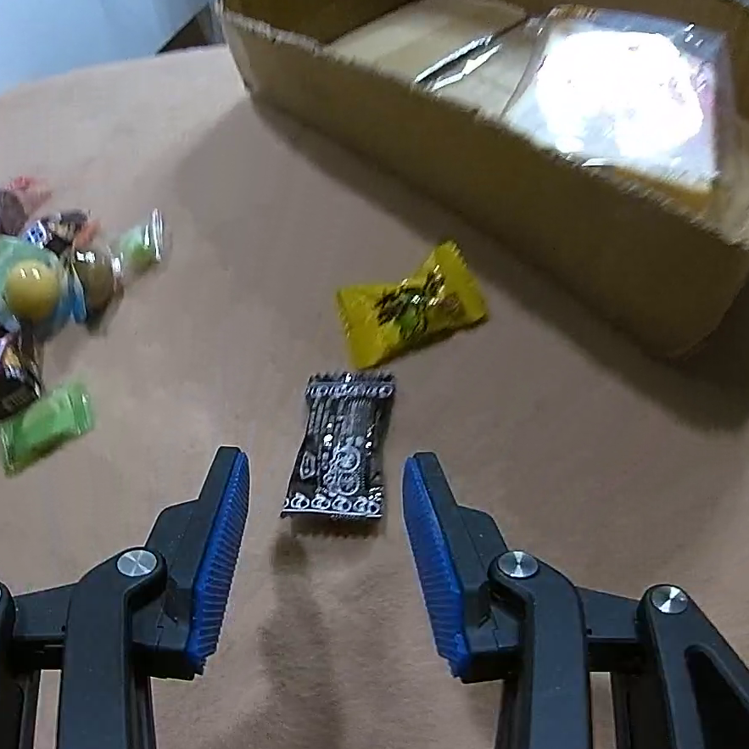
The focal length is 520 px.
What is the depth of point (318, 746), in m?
0.111
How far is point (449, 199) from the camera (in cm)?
18.9
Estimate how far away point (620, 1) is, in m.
0.200
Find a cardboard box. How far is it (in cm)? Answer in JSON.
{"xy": [332, 31], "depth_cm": 27.6}
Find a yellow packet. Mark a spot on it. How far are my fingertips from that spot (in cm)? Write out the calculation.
Where the fingertips would meet: at (325, 476), depth: about 12.9 cm
Yellow packet: at (389, 319), depth: about 17.1 cm
Forward = object depth - fingertip depth = 17.1 - 12.9 = 4.2 cm
Right of the fingertips: about 2.2 cm
Down from the fingertips: about -4.1 cm
Distance = sqrt(forward^2 + right^2 + down^2) = sqrt(4.2^2 + 2.2^2 + (-4.1)^2) = 6.3 cm
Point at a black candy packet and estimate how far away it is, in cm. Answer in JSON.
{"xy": [338, 472], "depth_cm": 14.7}
